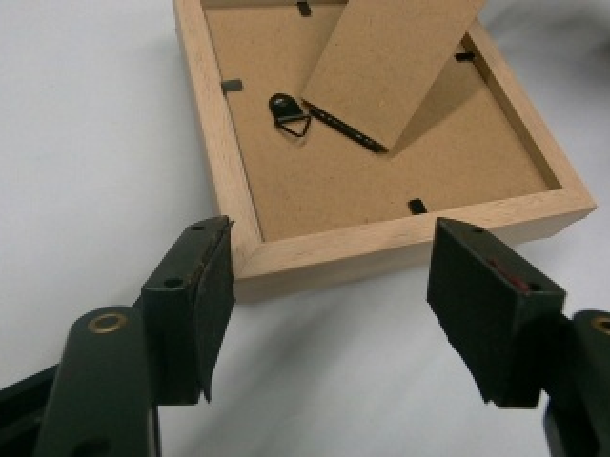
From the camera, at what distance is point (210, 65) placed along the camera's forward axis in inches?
5.40

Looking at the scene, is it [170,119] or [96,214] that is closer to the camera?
[96,214]

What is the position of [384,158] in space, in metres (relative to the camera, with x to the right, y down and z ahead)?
(0.027, -0.024, 0.142)

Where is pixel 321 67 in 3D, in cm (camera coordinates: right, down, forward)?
(0.6, -5.6, 14.4)

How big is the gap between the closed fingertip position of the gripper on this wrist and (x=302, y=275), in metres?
0.009

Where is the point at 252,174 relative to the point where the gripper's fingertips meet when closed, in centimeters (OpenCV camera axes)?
(-2.2, -2.5, 1.6)

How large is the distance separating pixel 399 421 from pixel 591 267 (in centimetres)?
10.6

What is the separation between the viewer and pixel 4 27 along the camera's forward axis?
165 millimetres

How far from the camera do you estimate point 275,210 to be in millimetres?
126

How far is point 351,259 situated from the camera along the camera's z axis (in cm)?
11.8

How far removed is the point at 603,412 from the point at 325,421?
0.301 feet

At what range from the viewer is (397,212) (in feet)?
0.438

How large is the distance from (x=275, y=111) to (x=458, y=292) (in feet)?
0.298

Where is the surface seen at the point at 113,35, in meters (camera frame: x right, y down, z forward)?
(-0.082, -0.083, 0.174)

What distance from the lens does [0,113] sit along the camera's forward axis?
0.487 feet

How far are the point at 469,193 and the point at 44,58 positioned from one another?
6.75 inches

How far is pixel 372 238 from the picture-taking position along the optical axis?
0.119 meters

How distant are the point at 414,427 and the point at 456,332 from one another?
0.219 ft

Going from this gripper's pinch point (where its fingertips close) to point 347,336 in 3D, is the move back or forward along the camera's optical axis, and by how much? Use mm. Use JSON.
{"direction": "forward", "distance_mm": 25}

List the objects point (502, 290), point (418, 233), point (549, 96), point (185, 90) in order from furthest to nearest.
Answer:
1. point (549, 96)
2. point (185, 90)
3. point (418, 233)
4. point (502, 290)

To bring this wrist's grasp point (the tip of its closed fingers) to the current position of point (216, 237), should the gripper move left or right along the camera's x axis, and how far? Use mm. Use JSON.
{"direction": "left", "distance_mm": 24}

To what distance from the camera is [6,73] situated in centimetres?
15.6

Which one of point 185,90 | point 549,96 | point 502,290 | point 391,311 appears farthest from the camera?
point 549,96

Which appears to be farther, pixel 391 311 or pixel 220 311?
pixel 391 311

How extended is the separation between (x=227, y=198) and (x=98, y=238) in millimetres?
53

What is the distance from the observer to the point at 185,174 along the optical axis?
0.152m

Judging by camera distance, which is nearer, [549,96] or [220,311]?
[220,311]
